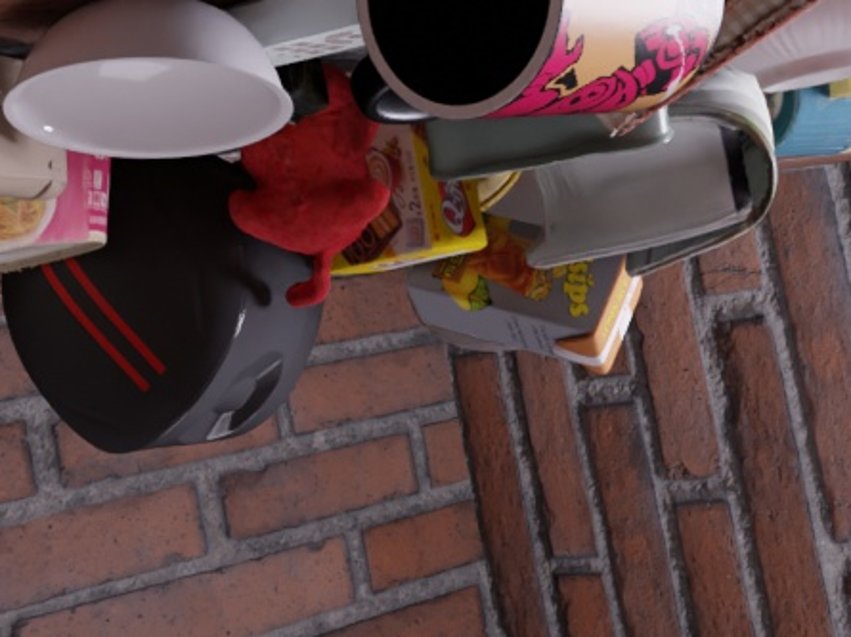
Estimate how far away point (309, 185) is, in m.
0.891
